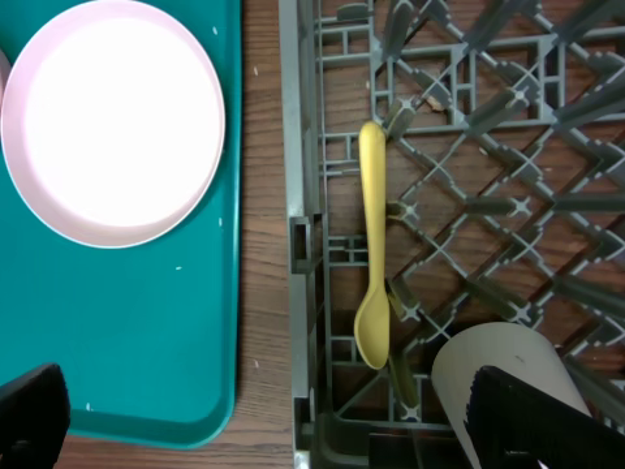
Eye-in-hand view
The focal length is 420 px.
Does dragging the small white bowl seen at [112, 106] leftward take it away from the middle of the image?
Yes.
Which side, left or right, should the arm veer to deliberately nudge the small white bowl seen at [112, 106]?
Left.
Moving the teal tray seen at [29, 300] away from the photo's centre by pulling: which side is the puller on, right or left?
Left.
